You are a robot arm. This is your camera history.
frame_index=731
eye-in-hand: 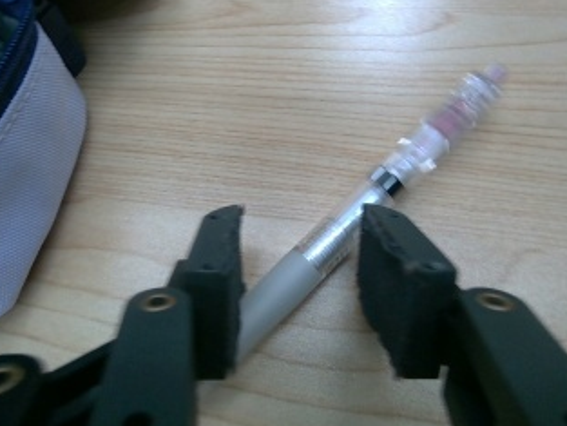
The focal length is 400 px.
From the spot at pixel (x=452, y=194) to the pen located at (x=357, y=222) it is 1.7in.
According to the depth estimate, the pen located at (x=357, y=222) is 3.8in from the camera.
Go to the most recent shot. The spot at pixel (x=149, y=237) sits 4.7in from the camera.
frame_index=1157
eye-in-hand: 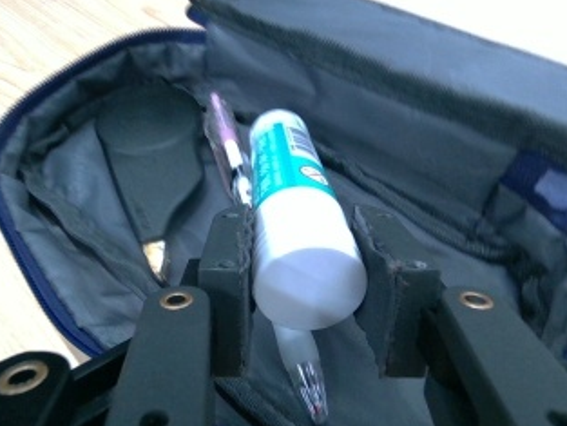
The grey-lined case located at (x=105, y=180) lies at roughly 6.8in from the camera.
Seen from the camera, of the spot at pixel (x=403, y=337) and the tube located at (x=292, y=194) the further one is the tube located at (x=292, y=194).
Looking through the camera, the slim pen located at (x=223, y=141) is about 6.7in away.
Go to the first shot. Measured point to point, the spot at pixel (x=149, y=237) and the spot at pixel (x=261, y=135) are 2.0in apart.
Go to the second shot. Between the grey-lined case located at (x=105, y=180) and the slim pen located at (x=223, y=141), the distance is 2.2in.
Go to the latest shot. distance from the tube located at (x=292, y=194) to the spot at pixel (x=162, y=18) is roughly 9.2in
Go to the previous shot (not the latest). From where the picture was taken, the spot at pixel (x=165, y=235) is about 4.7in away.
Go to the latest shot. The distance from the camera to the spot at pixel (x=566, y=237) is 4.5in.
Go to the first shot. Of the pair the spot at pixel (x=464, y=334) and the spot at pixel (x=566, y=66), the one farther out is the spot at pixel (x=566, y=66).
